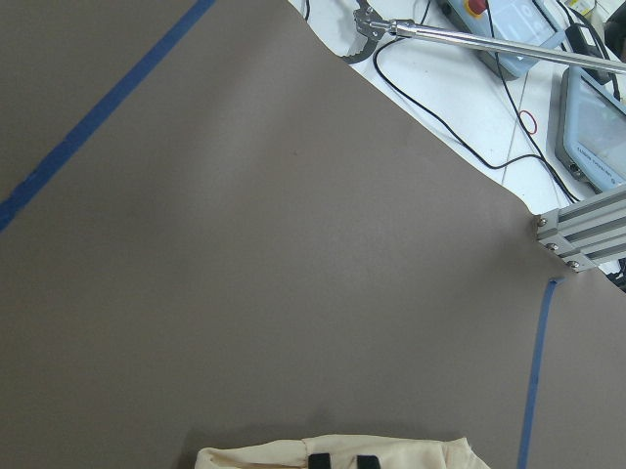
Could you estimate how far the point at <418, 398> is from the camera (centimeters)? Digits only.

33.2

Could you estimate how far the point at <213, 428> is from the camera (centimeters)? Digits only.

26.0

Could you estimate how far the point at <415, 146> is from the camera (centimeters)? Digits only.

41.7

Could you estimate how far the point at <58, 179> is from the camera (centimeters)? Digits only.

26.2

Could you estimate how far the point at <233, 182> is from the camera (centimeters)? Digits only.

31.6

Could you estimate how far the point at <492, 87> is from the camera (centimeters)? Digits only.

70.1

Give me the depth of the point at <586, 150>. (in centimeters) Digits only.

71.9

